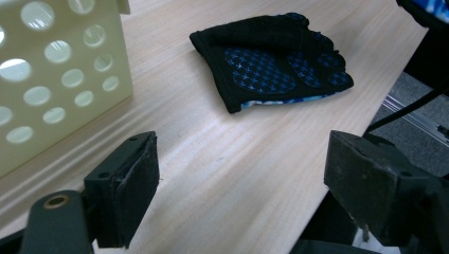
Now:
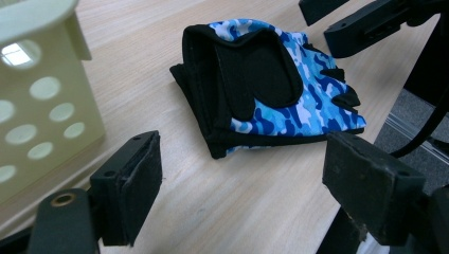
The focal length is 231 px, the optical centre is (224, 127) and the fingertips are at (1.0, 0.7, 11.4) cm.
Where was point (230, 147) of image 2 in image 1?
[244, 102]
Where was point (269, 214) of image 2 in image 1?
[281, 164]
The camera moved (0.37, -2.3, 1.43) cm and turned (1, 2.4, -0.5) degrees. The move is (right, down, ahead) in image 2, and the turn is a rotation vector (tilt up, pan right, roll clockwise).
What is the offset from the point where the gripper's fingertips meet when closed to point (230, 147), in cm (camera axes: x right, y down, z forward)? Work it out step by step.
Match in image 1: (244, 102)
Lens distortion: small
Corrected for the turn = (244, 102) rotated by (-1, -2.4, 0.5) degrees = (234, 106)
Shift in y = 106 − 147 = -41 px
Pixels from centre = 106 − 127 = -21 px
Depth = (focal length × move down − pixels from centre × move ahead) / shift = (231 × (-2.3) − (-21) × 1.43) / (-41) = (-531.3 − (-30.03)) / (-41) = -501.27 / (-41) = 12.2 cm
Right of the camera = (x − centre x) × depth / focal length = (230 − 224) × 12.2 / 231 = 0.3 cm
Down from the camera = (y − centre y) × depth / focal length = (147 − 127) × 12.2 / 231 = 1.1 cm
From the fingertips = (right, down, depth) − fingertips = (0.3, 1.1, 12.2) − (1.0, 0.7, 11.4) = (-0.7, 0.4, 0.8) cm
Between the fingers? maybe
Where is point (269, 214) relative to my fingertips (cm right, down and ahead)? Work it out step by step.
Match in image 1: (281, 164)
Lens distortion: small
Corrected for the turn = (281, 164) rotated by (-1, -2.4, 0.5) degrees = (271, 168)
Shift in y = 168 − 214 = -46 px
Pixels from centre = 168 − 127 = 41 px
Depth = (focal length × move down − pixels from centre × move ahead) / shift = (231 × (-2.3) − 41 × 1.43) / (-46) = (-531.3 − 58.63) / (-46) = -589.93 / (-46) = 12.8 cm
Right of the camera = (x − centre x) × depth / focal length = (269 − 224) × 12.8 / 231 = 2.5 cm
Down from the camera = (y − centre y) × depth / focal length = (214 − 127) × 12.8 / 231 = 4.8 cm
From the fingertips = (right, down, depth) − fingertips = (2.5, 4.8, 12.8) − (1.0, 0.7, 11.4) = (1.5, 4.1, 1.4) cm
Between the fingers? no
